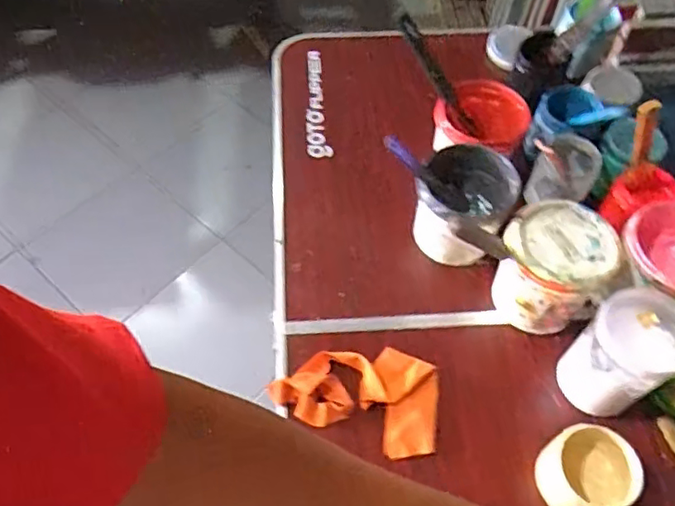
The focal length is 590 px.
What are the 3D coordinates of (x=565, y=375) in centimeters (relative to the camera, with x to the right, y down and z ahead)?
(27.3, 14.7, 71.2)

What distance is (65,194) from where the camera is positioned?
188.5cm

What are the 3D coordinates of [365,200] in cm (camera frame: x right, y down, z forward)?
(4.3, -8.1, 92.1)

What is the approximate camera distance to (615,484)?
0.67 meters

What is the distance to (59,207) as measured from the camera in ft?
6.09

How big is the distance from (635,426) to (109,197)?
1.60m

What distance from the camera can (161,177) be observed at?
185.5cm

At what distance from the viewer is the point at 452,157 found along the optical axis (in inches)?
31.37

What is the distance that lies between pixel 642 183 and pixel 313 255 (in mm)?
466

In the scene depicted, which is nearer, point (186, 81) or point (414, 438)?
point (414, 438)

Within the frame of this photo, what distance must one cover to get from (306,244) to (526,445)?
0.39 metres

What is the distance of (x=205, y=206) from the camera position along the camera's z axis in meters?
1.82

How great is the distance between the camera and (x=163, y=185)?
6.075 ft

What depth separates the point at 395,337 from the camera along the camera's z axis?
2.568 ft

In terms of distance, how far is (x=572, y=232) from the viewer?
0.72m

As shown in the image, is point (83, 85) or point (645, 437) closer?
point (645, 437)

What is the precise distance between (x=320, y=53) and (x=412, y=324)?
0.53 meters

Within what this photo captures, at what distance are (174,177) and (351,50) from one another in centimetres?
96.0

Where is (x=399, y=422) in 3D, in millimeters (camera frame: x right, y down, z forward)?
(74, 202, 707)

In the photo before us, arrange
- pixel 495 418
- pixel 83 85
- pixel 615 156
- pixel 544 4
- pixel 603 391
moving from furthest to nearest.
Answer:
pixel 83 85, pixel 544 4, pixel 615 156, pixel 495 418, pixel 603 391

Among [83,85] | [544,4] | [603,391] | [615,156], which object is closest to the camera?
[603,391]

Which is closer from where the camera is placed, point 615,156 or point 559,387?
point 559,387

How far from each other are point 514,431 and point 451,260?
23.7 centimetres
